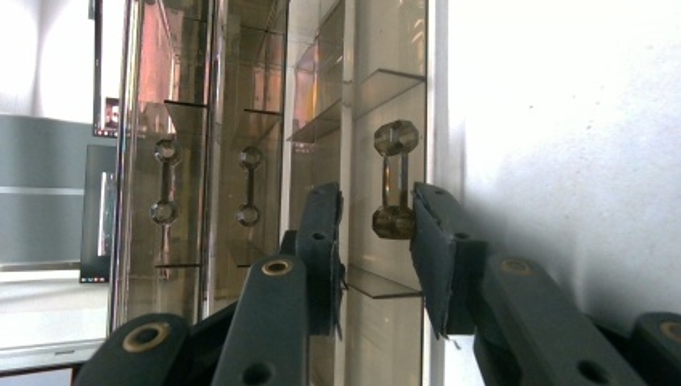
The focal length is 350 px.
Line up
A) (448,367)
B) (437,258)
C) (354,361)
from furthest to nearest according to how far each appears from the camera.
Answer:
(354,361), (448,367), (437,258)

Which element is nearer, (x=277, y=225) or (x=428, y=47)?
(x=428, y=47)

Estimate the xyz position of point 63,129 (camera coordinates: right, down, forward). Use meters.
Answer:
(-1.215, -0.280, 1.514)

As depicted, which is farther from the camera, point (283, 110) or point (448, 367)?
point (283, 110)

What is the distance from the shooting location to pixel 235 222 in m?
0.157

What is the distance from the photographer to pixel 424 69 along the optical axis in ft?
0.380

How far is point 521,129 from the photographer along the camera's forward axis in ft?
0.287

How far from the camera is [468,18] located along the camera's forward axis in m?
0.107

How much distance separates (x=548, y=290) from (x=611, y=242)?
0.074 ft

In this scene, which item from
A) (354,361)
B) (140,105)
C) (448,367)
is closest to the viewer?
(448,367)

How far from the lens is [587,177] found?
0.072 metres

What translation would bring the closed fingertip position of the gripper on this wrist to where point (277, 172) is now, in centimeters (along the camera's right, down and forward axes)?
(-3.9, -1.7, 5.0)

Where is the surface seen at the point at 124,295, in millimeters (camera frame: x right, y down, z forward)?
(-88, 42, 141)

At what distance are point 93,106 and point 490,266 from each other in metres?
1.809

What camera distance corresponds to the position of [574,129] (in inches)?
2.96

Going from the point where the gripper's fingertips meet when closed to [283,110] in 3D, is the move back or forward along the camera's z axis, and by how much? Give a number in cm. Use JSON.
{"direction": "forward", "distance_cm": 5.3}

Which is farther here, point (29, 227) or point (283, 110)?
point (29, 227)

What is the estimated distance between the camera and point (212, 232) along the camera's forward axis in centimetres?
15.3

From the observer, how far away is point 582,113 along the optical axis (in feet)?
0.241

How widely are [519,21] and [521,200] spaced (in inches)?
1.81

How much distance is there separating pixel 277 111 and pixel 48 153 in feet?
5.990

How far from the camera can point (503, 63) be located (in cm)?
9.4

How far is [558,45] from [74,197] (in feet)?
6.265

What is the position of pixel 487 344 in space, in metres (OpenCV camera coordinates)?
(0.026, 0.027, 0.061)

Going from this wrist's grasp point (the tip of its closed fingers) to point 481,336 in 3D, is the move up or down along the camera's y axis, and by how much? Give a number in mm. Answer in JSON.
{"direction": "down", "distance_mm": 19}

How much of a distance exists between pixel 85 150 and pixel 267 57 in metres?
1.765

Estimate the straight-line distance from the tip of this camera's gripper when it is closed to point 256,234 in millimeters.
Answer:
68
